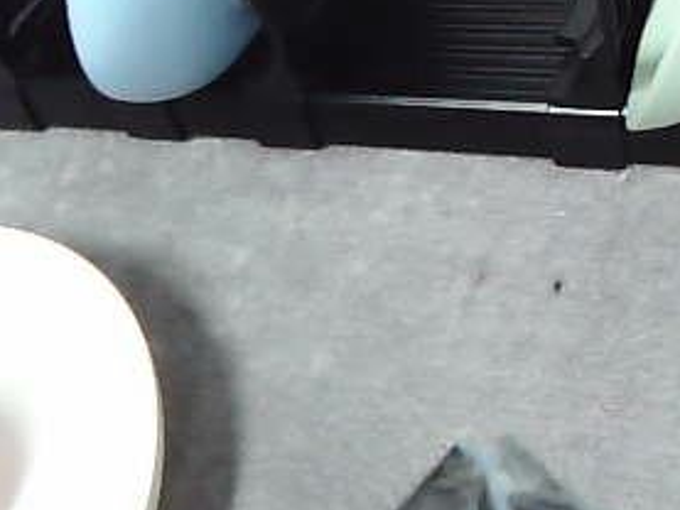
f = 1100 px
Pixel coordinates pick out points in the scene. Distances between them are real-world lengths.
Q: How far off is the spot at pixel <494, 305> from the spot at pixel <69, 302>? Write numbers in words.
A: five inches
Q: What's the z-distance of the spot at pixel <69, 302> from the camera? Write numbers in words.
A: fifteen inches
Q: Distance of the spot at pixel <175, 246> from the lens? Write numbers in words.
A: fifteen inches
